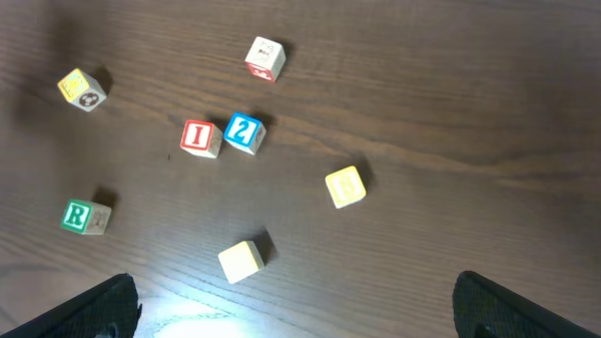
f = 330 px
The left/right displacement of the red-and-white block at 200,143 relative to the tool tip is 4 inches left.
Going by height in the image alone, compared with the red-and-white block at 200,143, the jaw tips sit lower.
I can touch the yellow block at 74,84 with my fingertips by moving 10 inches left, 1 inch up and 12 inches forward.
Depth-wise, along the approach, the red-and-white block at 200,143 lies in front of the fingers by 9 inches.
